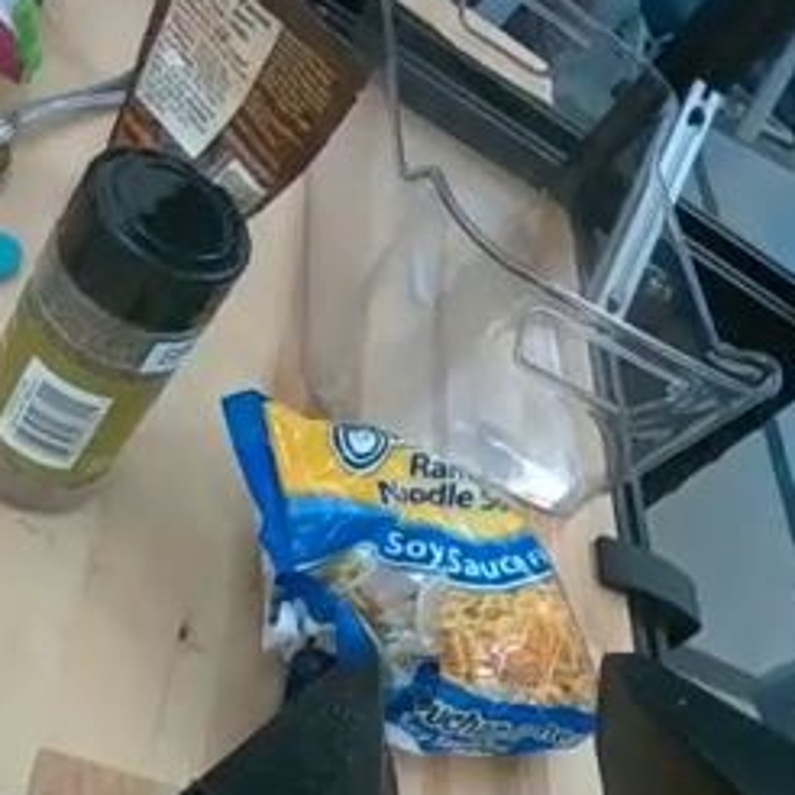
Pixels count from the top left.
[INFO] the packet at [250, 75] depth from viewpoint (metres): 0.354
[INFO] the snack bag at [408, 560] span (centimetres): 16.5
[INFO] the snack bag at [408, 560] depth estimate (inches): 13.1
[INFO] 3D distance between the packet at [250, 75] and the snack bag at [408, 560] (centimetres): 17.3
